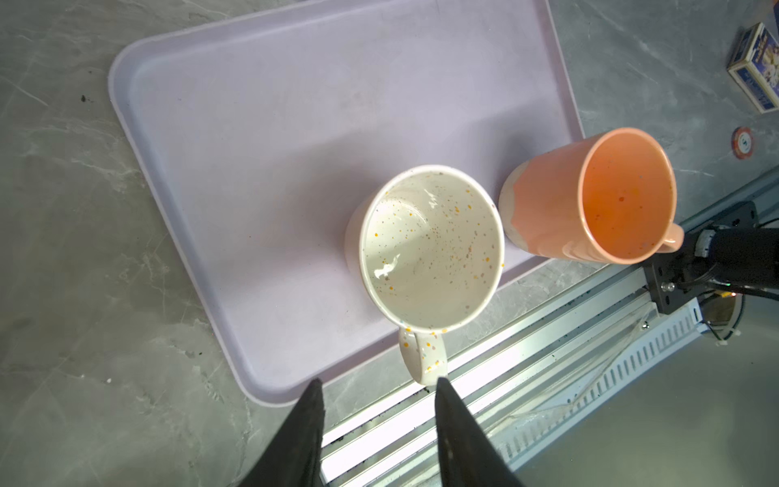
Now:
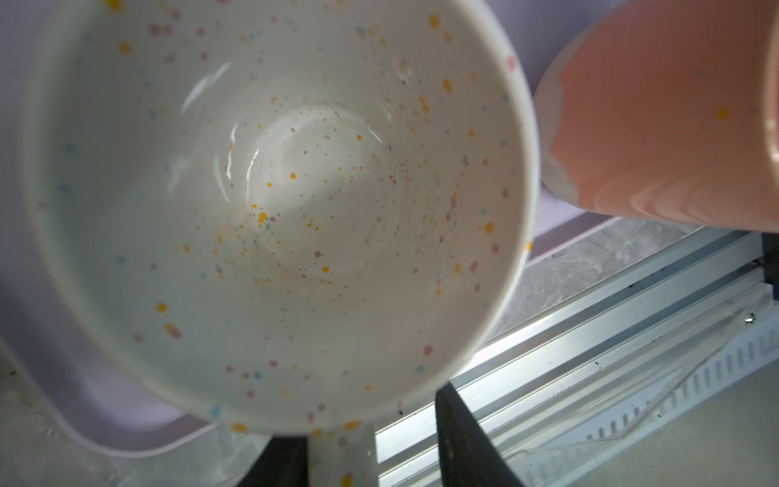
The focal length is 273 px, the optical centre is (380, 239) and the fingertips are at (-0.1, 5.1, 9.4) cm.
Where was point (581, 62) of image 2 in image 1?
[522, 183]
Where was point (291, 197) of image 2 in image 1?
[374, 246]
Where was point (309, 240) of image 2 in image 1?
[382, 270]
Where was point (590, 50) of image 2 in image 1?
[525, 178]
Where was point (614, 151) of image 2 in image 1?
[540, 227]
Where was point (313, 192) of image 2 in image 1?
[385, 244]
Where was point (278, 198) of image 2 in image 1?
[368, 246]
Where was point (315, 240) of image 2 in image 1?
[385, 270]
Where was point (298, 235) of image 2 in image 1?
[377, 267]
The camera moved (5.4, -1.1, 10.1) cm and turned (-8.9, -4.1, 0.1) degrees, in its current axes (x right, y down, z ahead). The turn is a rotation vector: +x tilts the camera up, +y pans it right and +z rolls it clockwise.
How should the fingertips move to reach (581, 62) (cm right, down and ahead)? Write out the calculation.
Same point in image 1: (522, 183)
Lens distortion: small
Without the rotation = (522, 183) rotated by (8.9, 4.1, -0.1) degrees = (555, 133)
Disparity in y = 133 - 62 = 71 px
Pixels from centre = 133 - 239 = -106 px
Depth = (focal length * move down - pixels from centre * move ahead) / disparity = (273 * (-1.1) - (-106) * 10.1) / 71 = (-300.3 - (-1070.6)) / 71 = 770.3 / 71 = 10.8 cm
Right of the camera ~ 8.0 cm
Down from the camera ~ -6.5 cm
From the fingertips = (right, down, depth) - fingertips = (8.0, -6.5, 10.8) - (-0.1, 5.1, 9.4) = (8.1, -11.6, 1.4) cm
Would the fingertips close on that exact spot? no
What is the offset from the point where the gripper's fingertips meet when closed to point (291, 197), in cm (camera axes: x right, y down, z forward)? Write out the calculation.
Same point in image 1: (374, 246)
Lens distortion: small
Without the rotation = (374, 246) rotated by (8.9, 4.1, -0.1) degrees = (394, 203)
Disparity in x = 394 - 291 = 103 px
Pixels from centre = 394 - 380 = 14 px
Depth = (focal length * move right - pixels from centre * move ahead) / disparity = (273 * 5.4 - 14 * 10.1) / 103 = (1474.2 - 141.4) / 103 = 1332.8 / 103 = 12.9 cm
Right of the camera = (x - centre x) * depth / focal length = (291 - 380) * 12.9 / 273 = -4.2 cm
Down from the camera = (y - centre y) * depth / focal length = (197 - 239) * 12.9 / 273 = -2.0 cm
From the fingertips = (right, down, depth) - fingertips = (-4.2, -2.0, 12.9) - (-0.1, 5.1, 9.4) = (-4.1, -7.1, 3.5) cm
Would the fingertips close on that exact spot? no
